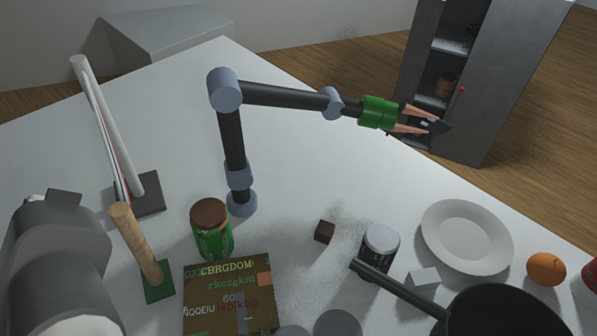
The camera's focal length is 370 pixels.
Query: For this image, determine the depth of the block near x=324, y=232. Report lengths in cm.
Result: 77.1 cm
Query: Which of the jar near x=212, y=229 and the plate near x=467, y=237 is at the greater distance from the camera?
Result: the plate
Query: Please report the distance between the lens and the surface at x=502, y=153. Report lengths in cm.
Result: 225.9 cm
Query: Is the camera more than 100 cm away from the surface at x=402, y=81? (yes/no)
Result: yes
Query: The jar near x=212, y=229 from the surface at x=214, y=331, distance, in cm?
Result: 17.5 cm
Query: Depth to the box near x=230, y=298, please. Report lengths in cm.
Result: 67.7 cm
